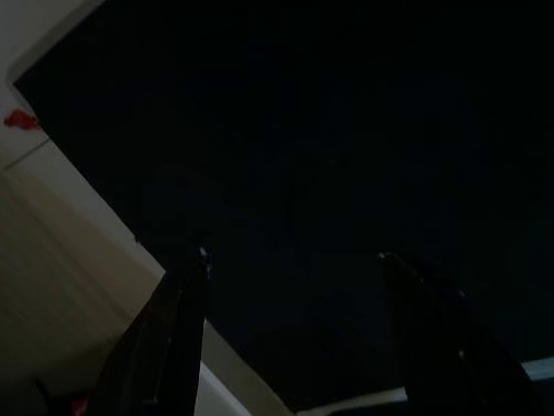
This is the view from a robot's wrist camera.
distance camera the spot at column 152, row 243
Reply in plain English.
The camera is separated from the spot at column 152, row 243 by 83.2 cm.
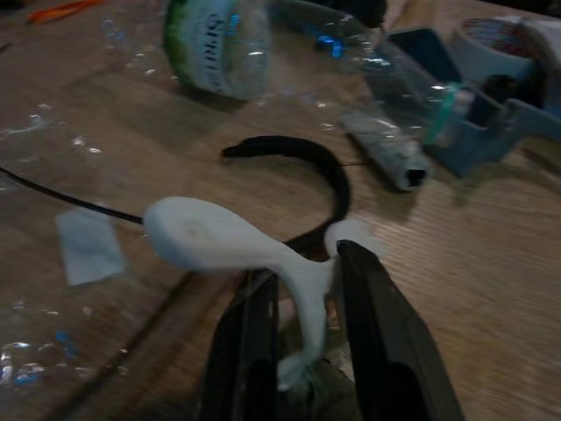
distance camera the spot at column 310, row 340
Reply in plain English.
The camera is separated from the spot at column 310, row 340 by 9.9 cm.
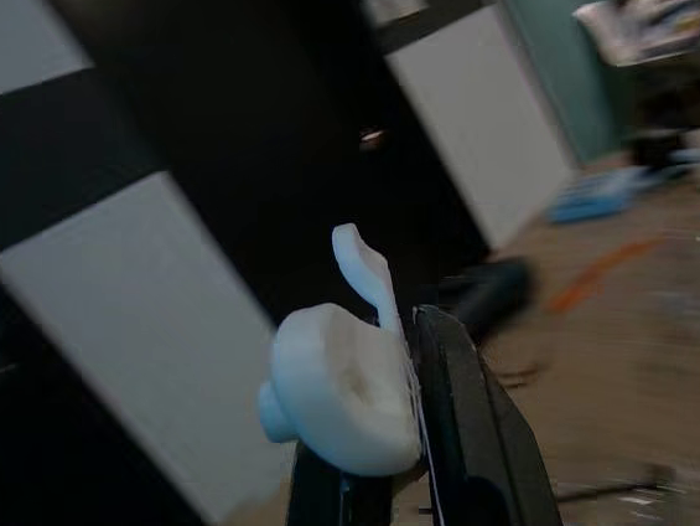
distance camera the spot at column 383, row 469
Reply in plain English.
The camera is separated from the spot at column 383, row 469 by 6.5 cm.
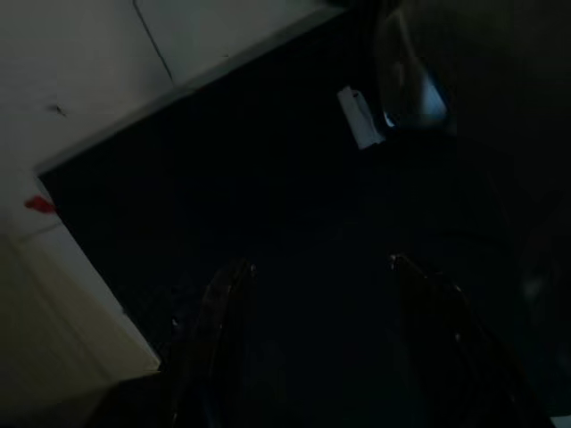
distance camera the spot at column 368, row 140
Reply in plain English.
The camera is separated from the spot at column 368, row 140 by 54.2 cm.
